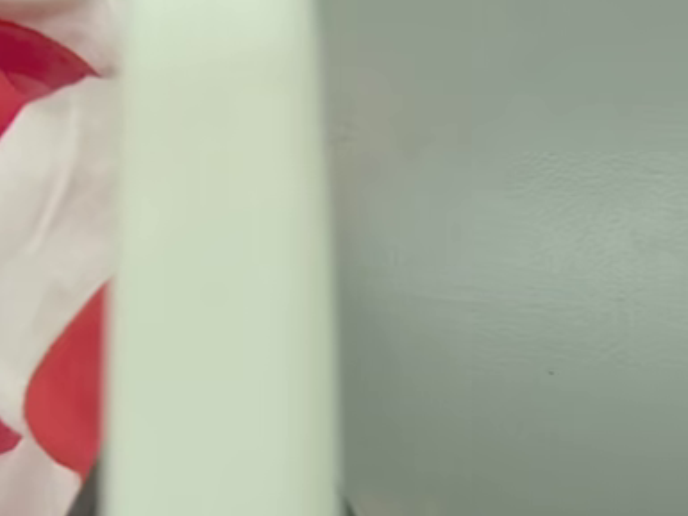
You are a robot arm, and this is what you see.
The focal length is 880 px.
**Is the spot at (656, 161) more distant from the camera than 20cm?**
Yes.

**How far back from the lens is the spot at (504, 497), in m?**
Roughly 0.311m.

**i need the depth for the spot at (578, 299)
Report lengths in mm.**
I'd say 314mm.

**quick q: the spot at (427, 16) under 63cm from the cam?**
Yes.

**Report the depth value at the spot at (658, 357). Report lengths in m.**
It's 0.307m away.

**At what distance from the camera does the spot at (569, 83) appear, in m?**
That's 0.322m.

